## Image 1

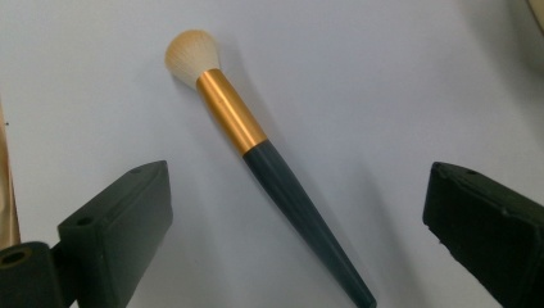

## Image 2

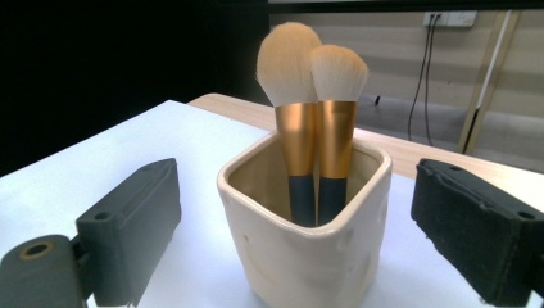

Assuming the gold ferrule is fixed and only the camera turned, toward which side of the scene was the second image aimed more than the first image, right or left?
Left
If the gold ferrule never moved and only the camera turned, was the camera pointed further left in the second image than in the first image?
Yes
